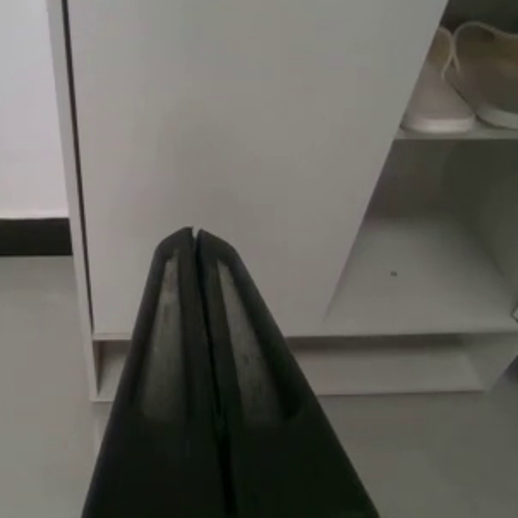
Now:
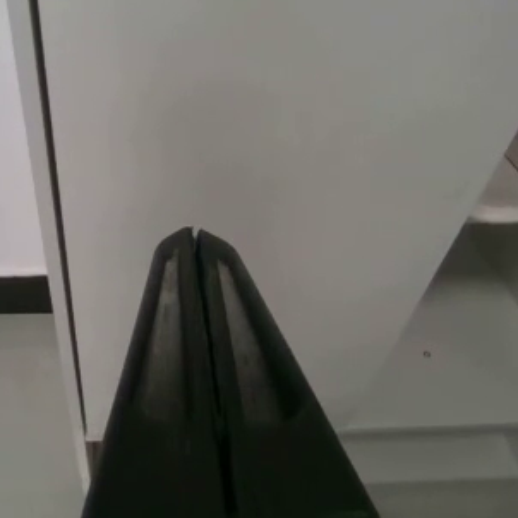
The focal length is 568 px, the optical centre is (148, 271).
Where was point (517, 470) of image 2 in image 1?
[476, 380]
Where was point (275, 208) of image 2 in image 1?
[251, 101]
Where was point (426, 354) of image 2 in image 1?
[393, 272]
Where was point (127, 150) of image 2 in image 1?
[135, 46]
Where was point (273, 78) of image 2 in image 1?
out of view
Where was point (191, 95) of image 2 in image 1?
out of view
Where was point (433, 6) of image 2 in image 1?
out of view
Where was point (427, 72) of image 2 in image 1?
out of view
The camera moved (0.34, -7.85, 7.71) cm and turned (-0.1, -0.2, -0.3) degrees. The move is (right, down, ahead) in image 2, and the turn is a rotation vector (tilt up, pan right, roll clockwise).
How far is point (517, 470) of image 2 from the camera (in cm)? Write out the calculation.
Same point in image 1: (476, 380)
Lens distortion: small
Without the rotation = (476, 380) rotated by (0.1, 0.2, 0.3) degrees = (478, 381)
Parallax in y = 381 - 470 = -89 px
Pixels from centre = 381 - 271 = 110 px
Depth = (focal length · move down - pixels from centre · move ahead) / parallax = (568 · (-7.85) - 110 · 7.71) / (-89) = (-4458.8 - 848.1) / (-89) = -5306.9 / (-89) = 59.6 cm
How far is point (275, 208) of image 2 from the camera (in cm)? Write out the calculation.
Same point in image 1: (251, 101)
Lens distortion: small
Without the rotation = (251, 101) rotated by (0.1, 0.2, 0.3) degrees = (254, 100)
Parallax in y = 100 - 208 = -108 px
Pixels from centre = 100 - 271 = -171 px
Depth = (focal length · move down - pixels from centre · move ahead) / parallax = (568 · (-7.85) - (-171) · 7.71) / (-108) = (-4458.8 - (-1318.41)) / (-108) = -3140.39 / (-108) = 29.1 cm
